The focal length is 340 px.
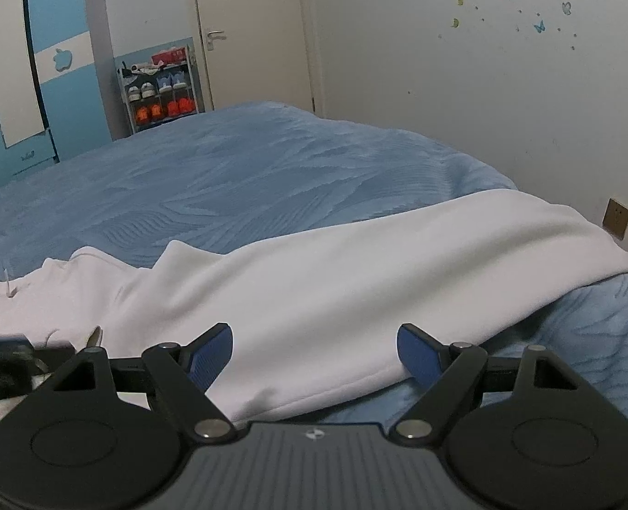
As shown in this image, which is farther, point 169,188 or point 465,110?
point 465,110

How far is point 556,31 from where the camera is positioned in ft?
2.206

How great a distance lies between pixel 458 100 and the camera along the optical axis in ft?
4.108

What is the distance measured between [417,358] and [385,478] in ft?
0.229

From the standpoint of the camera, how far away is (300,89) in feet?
8.400

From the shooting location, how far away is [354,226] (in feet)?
0.850

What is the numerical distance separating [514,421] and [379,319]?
0.132 metres

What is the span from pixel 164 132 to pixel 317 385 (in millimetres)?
900

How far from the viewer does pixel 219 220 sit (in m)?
0.335

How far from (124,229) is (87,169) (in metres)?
0.495

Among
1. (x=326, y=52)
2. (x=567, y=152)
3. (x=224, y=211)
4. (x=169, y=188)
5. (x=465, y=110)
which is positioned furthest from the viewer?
(x=326, y=52)

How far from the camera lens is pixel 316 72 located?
2.459 m

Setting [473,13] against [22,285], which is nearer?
[22,285]

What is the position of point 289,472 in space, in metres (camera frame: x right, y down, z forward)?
(-0.004, 0.036, 0.048)

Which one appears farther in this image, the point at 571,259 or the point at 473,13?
the point at 473,13

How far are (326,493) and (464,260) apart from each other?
0.593 feet

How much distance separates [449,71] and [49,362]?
1.553 metres

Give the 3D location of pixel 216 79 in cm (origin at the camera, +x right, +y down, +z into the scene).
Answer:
(-73.1, -132.2, 227.2)

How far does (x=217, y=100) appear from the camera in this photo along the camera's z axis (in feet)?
7.714

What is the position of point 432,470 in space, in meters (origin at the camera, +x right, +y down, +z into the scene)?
(0.020, 0.036, 0.047)

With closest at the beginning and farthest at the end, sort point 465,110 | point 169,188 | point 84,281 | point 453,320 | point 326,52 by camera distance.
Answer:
point 453,320, point 84,281, point 169,188, point 465,110, point 326,52

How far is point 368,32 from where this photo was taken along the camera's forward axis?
5.415 ft

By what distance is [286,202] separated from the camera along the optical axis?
0.338 meters
